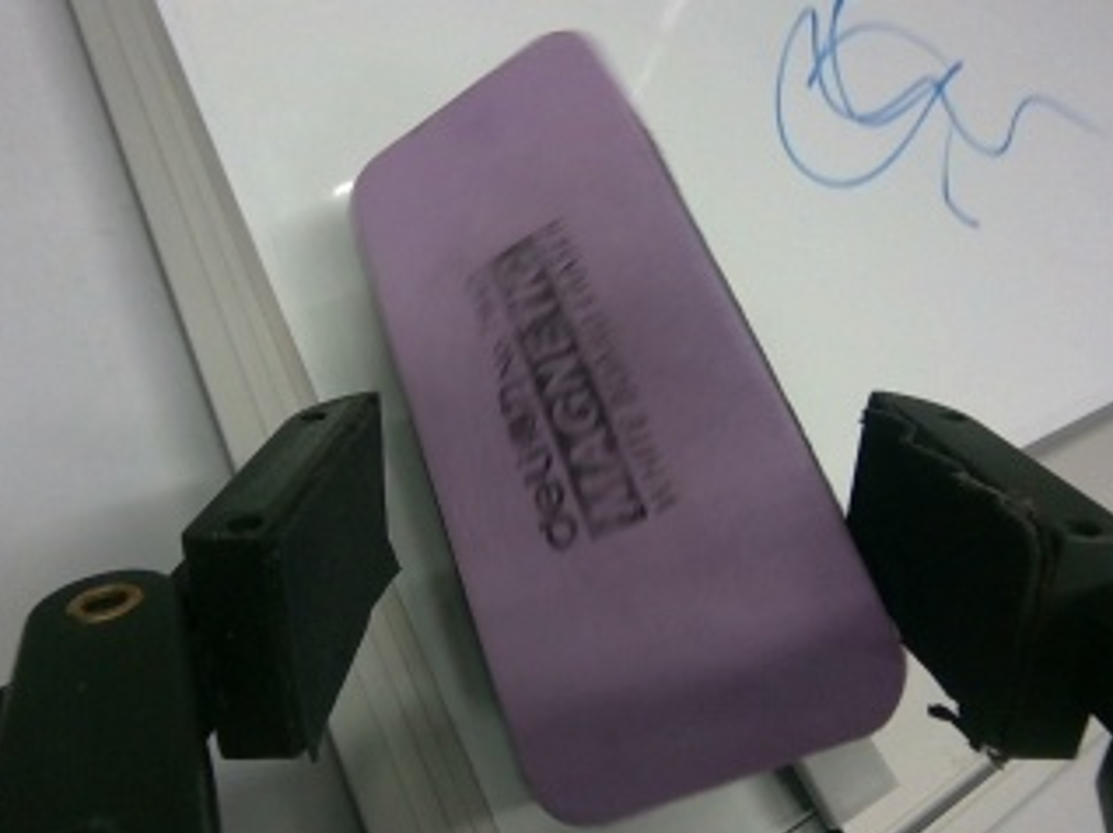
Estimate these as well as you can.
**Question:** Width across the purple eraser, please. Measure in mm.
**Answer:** approx. 49 mm

